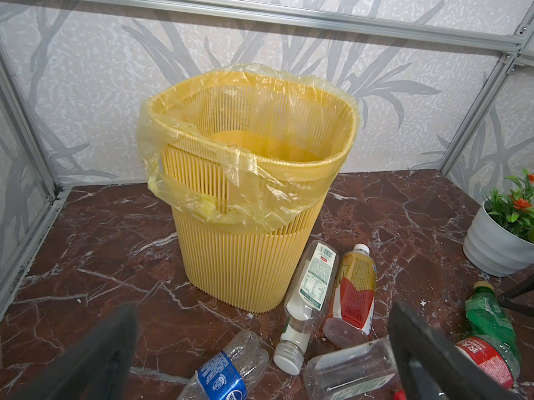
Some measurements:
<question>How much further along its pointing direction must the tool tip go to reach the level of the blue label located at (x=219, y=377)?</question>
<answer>114mm ahead.</answer>
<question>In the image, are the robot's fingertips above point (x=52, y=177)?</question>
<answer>No.</answer>
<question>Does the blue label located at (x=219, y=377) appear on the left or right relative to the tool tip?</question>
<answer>The answer is left.</answer>
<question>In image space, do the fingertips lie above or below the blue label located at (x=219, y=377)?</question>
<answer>The fingertips appear above the blue label located at (x=219, y=377) in the image.</answer>
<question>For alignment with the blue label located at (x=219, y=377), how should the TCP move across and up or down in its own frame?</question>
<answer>You'd move 50mm to the left and 264mm down.</answer>
